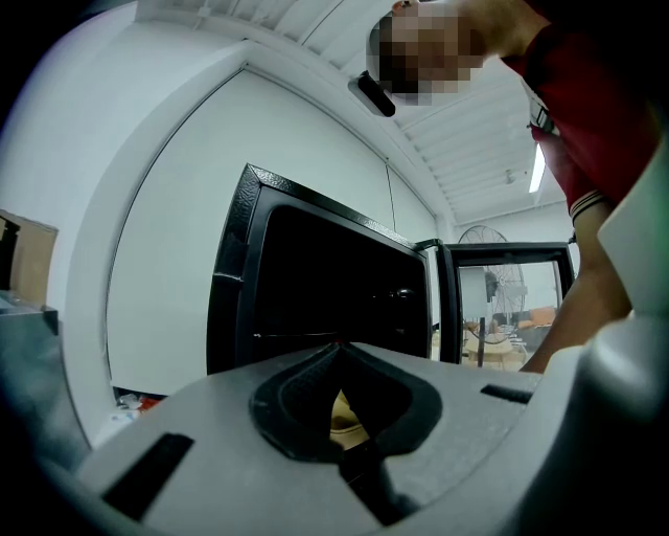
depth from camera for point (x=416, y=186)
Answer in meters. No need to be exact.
2.3 m
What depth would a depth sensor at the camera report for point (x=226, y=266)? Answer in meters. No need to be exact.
0.1 m
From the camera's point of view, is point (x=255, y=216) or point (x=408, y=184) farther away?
point (x=408, y=184)
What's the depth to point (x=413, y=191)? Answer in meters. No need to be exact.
2.4 m
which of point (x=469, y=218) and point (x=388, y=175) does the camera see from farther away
point (x=469, y=218)
